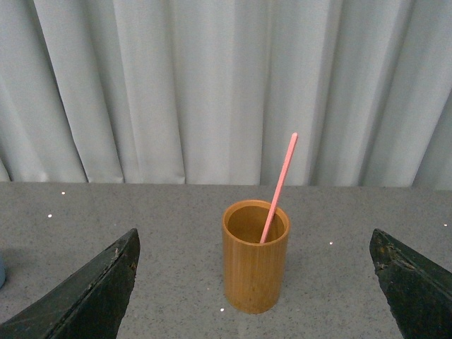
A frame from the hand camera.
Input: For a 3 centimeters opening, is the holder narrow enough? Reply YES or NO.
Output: NO
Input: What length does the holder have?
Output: Estimated 14.8 centimeters.
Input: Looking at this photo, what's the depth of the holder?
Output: I'd estimate 32.6 centimeters.
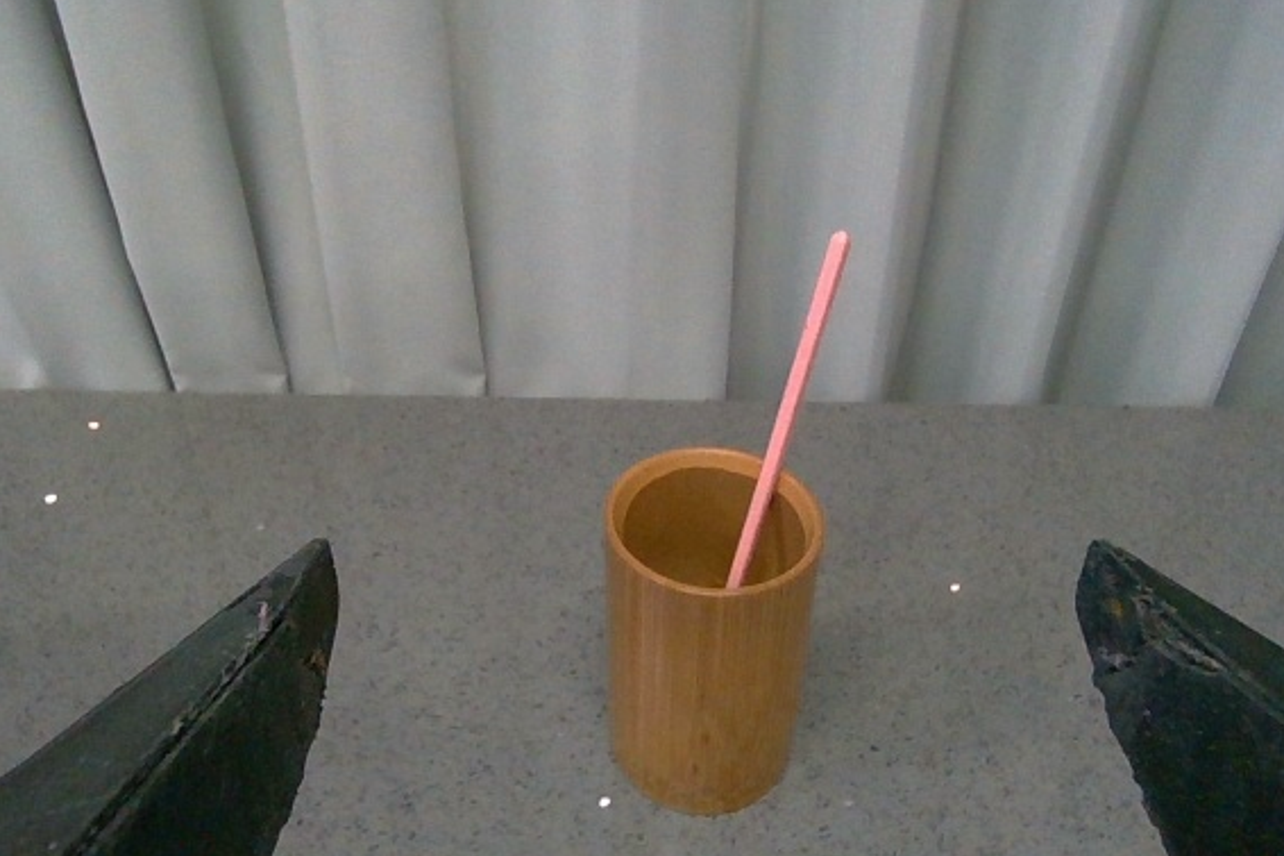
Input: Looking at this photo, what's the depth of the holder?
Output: I'd estimate 32.1 centimeters.
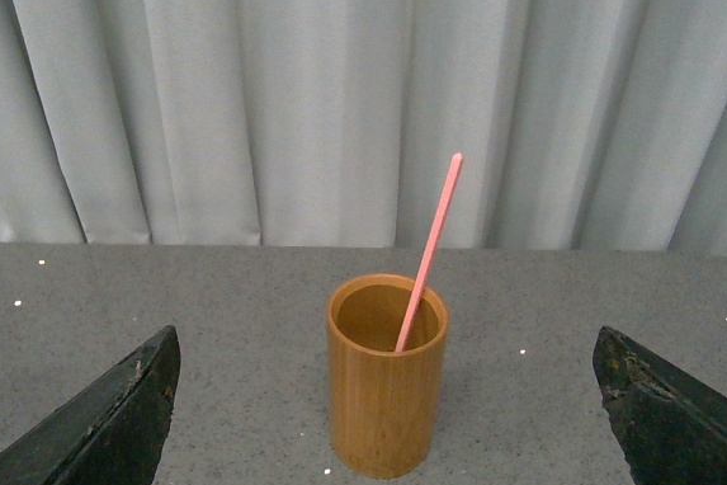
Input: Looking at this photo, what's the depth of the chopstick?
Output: I'd estimate 34.8 centimeters.
